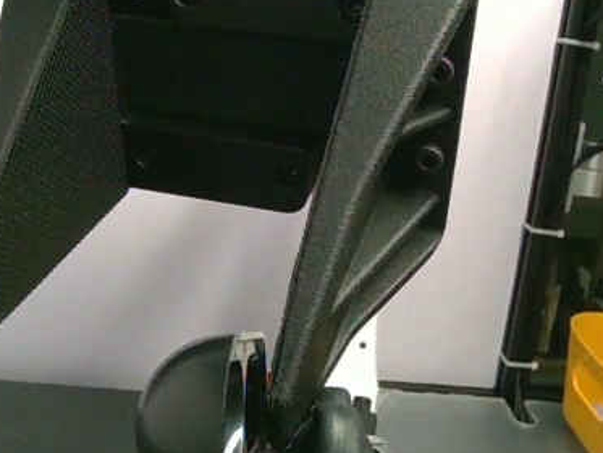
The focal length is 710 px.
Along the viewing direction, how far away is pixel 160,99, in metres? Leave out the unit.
0.183
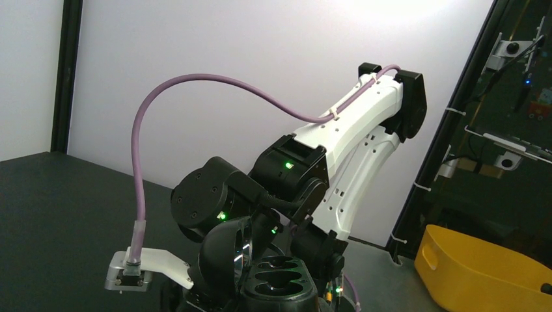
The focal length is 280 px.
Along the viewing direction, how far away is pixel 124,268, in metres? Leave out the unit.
0.252
